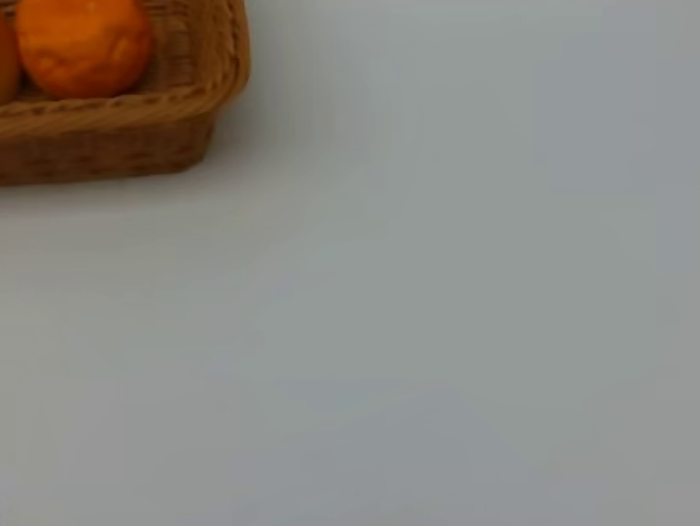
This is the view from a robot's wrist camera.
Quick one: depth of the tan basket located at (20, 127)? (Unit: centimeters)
About 46.3 cm from the camera.

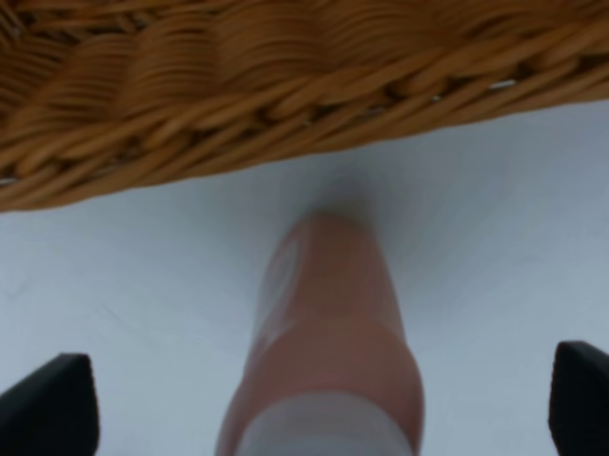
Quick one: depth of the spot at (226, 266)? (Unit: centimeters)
About 19.4 cm from the camera.

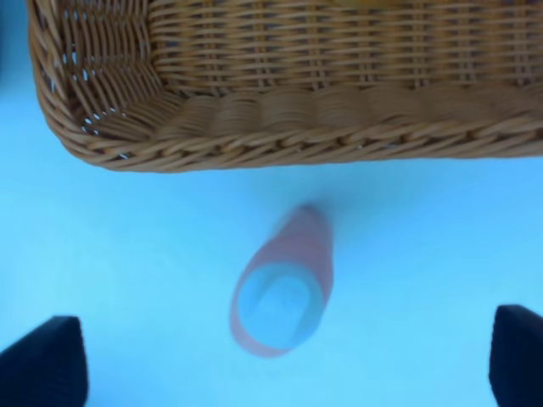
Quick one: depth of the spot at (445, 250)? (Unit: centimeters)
About 27.8 cm from the camera.

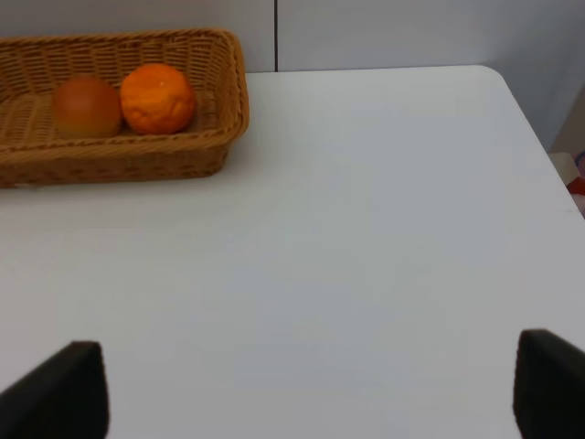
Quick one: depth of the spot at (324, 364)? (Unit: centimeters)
About 40.1 cm from the camera.

